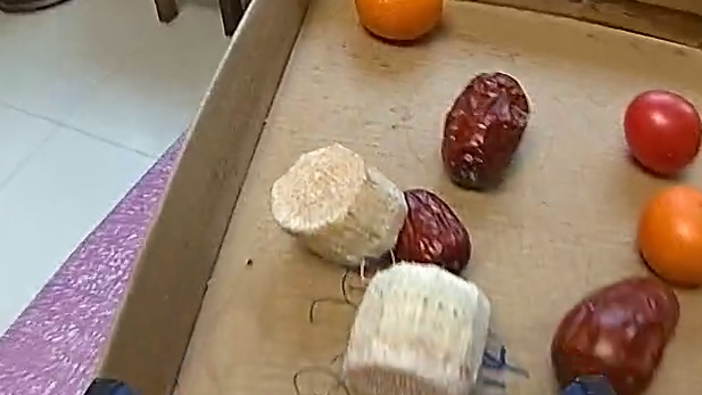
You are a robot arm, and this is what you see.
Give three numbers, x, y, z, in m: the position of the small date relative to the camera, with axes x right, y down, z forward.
[0.025, 0.008, 0.202]
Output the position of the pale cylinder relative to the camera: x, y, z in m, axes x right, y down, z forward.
[-0.002, 0.000, 0.195]
